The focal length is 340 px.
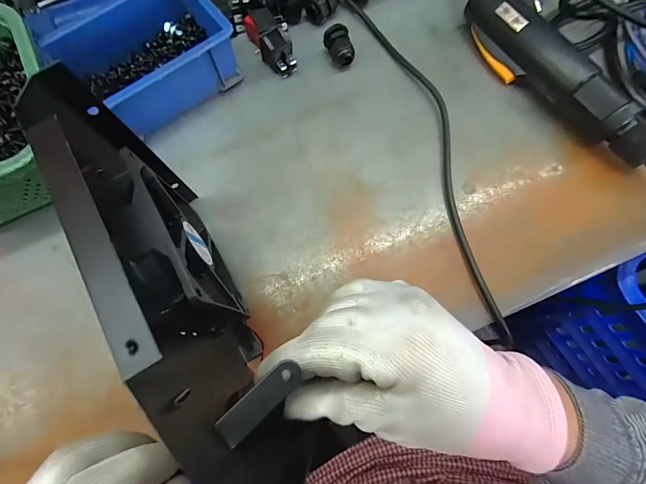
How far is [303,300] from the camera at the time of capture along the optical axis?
10.42 inches

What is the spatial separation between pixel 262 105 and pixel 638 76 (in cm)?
34.7

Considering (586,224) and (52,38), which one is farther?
(586,224)

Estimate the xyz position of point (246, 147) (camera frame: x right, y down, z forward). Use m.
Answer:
(-0.070, -0.087, 0.314)

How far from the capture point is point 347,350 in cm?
15.0

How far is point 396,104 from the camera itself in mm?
317

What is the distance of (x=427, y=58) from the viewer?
0.34m

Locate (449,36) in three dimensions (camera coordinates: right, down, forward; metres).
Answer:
(0.126, -0.205, 0.342)

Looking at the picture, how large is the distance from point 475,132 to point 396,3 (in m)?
0.17

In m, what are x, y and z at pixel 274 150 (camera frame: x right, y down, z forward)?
(-0.045, -0.084, 0.313)

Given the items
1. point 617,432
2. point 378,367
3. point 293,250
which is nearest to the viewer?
point 378,367

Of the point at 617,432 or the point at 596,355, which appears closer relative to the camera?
the point at 617,432

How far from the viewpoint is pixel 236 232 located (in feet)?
0.92

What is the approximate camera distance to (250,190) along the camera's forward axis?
0.30 m

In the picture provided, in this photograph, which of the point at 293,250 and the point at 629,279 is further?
the point at 629,279

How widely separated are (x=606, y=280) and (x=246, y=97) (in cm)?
40.5

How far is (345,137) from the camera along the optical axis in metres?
0.31

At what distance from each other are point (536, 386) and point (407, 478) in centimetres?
19.8

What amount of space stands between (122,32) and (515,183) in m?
0.37

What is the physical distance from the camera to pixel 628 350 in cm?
38.9

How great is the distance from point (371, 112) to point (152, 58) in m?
0.21

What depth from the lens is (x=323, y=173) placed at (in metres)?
0.30

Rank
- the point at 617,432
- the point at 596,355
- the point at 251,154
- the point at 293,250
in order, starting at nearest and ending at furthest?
the point at 617,432 → the point at 293,250 → the point at 251,154 → the point at 596,355
